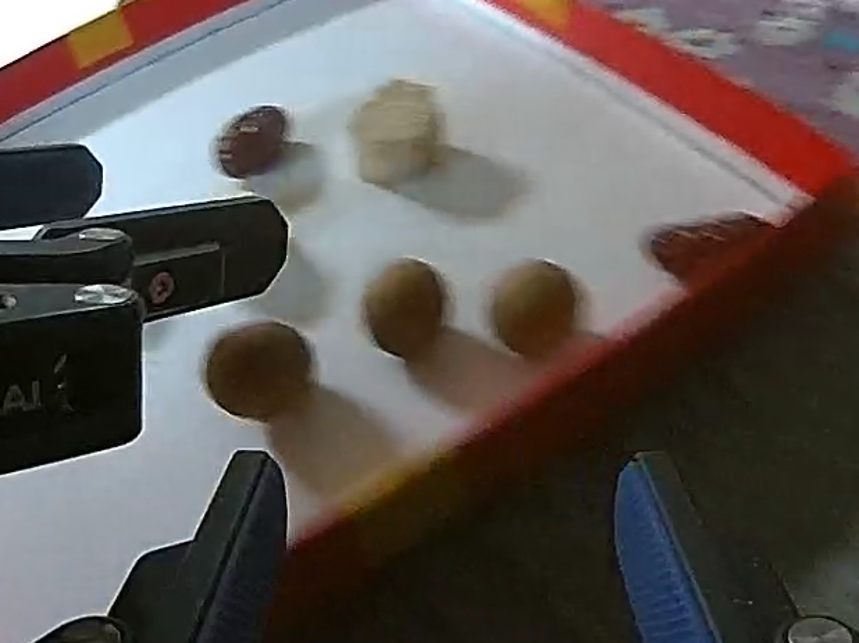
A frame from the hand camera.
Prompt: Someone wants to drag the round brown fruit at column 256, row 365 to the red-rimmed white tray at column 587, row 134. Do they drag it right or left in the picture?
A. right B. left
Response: A

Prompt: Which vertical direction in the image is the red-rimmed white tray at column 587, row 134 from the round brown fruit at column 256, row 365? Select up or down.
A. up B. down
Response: A

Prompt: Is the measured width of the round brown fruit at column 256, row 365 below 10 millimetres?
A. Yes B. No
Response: B

